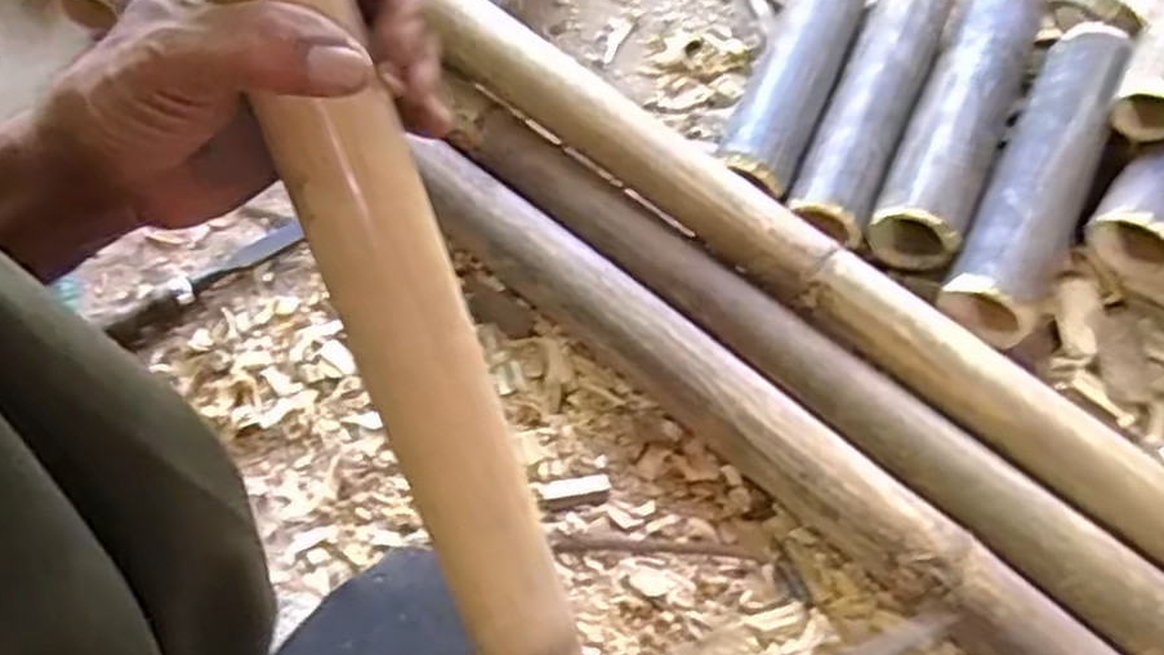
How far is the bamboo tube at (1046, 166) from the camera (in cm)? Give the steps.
Edges: (1114, 27), (976, 336)
Real size ≈ 23.2 cm
Size in the image = √((1114 − 976)² + (336 − 27)²) = 338 px
Focal length ≈ 940 px
Depth = focal length × real size ÷ size in the image = 940 × 23.2 ÷ 338 = 64.5 cm
